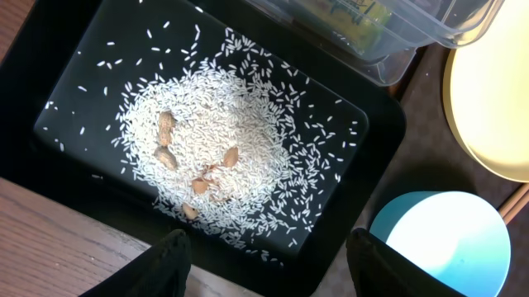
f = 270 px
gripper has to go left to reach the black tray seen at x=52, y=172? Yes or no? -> yes
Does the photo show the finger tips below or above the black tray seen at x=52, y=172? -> below
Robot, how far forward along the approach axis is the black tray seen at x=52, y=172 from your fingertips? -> 10.9 cm
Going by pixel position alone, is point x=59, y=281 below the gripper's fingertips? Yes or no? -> yes
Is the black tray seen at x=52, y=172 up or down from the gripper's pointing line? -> down
